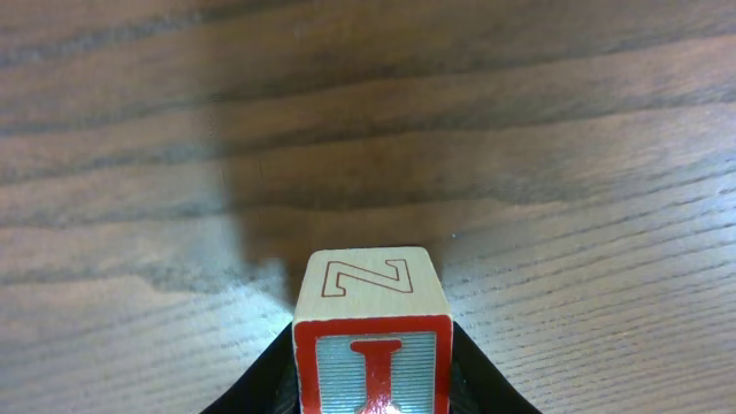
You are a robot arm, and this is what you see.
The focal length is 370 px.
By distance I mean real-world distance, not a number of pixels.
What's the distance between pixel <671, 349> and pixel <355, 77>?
Straight line: 12.8 cm.
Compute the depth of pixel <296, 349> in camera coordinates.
That's 7.1 cm.
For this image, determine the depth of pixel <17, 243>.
9.0 cm or so.
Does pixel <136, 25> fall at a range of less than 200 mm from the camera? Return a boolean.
true
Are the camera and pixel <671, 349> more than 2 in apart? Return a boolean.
true
